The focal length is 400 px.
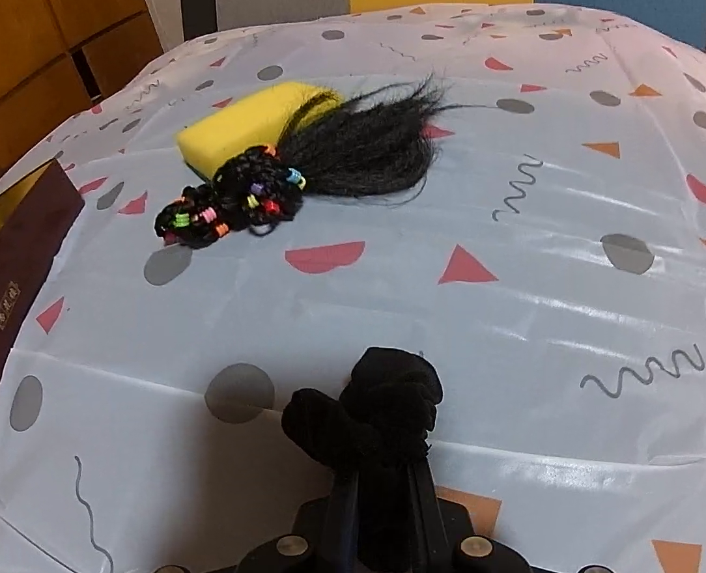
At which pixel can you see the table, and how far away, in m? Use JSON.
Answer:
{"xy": [578, 312], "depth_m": 0.152}

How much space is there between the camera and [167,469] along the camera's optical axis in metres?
0.130

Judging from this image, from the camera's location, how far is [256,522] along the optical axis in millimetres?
115

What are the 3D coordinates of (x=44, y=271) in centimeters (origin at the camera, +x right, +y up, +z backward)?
(-23.2, 2.5, -23.7)

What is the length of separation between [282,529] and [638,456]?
0.130m

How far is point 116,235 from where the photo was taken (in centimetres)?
23.9

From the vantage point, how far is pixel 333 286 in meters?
0.178

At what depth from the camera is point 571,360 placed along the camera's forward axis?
13.9 cm

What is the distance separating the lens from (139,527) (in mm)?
115

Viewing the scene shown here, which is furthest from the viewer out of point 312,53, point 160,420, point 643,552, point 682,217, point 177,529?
point 312,53

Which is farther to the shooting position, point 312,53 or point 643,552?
point 312,53

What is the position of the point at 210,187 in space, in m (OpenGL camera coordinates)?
(-0.074, 0.054, -0.197)

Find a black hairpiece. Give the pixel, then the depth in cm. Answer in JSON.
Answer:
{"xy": [318, 163], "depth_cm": 20.4}

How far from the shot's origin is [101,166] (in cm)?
33.7

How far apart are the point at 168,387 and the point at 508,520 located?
14.2 centimetres

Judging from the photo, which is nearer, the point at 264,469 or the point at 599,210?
the point at 264,469

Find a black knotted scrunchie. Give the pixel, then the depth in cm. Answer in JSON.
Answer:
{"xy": [376, 410], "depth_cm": 11.1}

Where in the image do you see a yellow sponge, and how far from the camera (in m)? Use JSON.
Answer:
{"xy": [253, 120], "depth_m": 0.240}

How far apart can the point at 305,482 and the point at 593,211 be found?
0.655ft

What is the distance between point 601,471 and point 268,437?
0.121 metres

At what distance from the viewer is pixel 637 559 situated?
0.276ft
